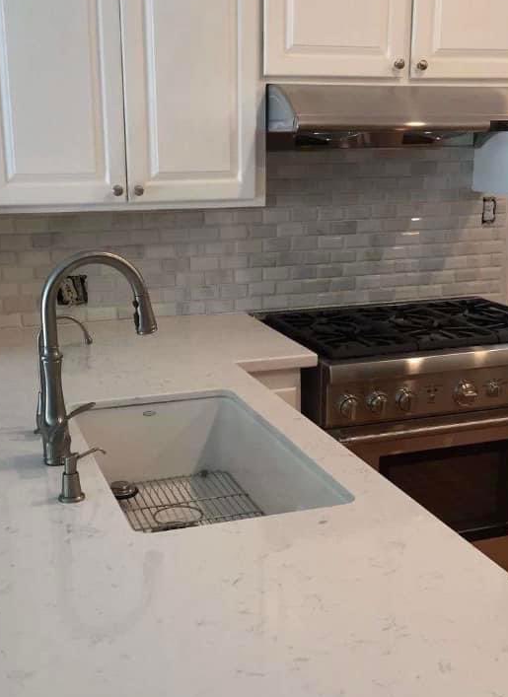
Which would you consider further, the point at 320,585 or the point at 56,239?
the point at 56,239

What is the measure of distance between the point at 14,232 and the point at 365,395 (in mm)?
1118

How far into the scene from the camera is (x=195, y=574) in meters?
1.14

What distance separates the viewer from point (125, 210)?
7.88 feet

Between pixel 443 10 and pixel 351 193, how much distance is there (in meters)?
0.64

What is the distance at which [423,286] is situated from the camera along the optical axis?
3073mm

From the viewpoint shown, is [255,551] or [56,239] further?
[56,239]

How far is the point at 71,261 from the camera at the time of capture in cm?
138

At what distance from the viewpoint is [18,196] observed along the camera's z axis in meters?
2.25

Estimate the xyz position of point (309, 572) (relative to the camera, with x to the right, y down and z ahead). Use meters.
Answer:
(0.07, 0.30, 1.15)

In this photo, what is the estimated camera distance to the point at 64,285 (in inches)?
104

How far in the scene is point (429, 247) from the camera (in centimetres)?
305

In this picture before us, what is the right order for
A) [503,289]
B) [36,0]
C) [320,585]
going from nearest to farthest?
[320,585]
[36,0]
[503,289]

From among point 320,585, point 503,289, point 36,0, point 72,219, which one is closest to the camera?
point 320,585

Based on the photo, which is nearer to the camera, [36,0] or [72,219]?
[36,0]

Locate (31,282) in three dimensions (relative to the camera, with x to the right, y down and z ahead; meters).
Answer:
(-0.66, -0.19, 2.60)

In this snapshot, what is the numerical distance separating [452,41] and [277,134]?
588 millimetres

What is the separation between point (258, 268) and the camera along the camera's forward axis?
2.85 m

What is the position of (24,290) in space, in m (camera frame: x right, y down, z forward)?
(-0.68, -0.17, 2.60)

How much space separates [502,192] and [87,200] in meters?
1.36

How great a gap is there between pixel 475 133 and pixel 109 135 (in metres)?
1.23

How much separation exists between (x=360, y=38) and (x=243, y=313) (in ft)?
2.96

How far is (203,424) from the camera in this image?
199 centimetres
